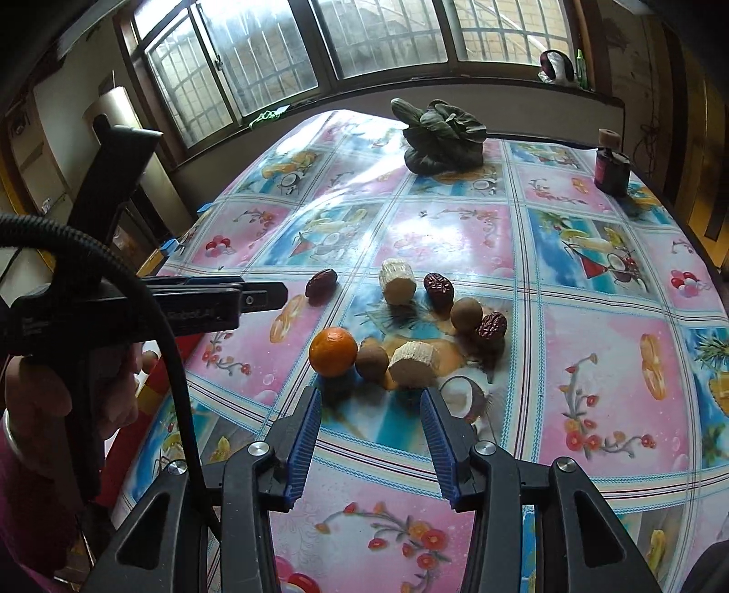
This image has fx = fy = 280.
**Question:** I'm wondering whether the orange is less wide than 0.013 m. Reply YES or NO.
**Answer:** NO

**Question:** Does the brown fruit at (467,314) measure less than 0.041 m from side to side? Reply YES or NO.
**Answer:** YES

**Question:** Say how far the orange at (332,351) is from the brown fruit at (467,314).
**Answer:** 0.089 m

